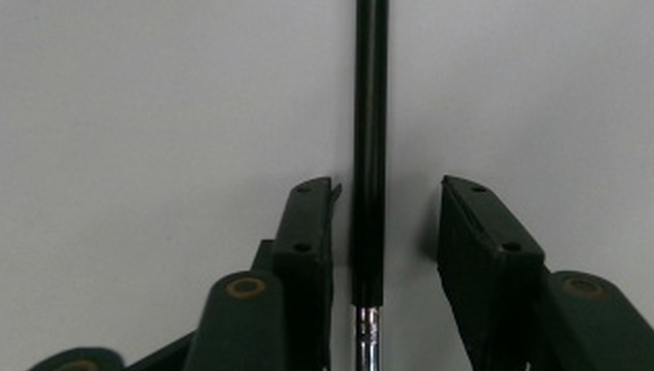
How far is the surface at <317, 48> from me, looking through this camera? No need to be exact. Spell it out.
one hundred nine millimetres
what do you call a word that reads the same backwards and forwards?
it's called a palindrome.
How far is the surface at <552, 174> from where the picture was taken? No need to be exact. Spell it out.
one hundred seven millimetres
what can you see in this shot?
a thin black rod with a shiny metal part, two dark gripper jaws and a plain grey surface.
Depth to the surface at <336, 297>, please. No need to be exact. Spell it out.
one hundred millimetres
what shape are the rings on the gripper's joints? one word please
round
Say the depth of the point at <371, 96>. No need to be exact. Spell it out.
one hundred six millimetres
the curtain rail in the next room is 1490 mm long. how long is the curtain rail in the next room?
the curtain rail in the next room is 1490 mm long.
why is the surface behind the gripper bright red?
it's not red, it's plain grey
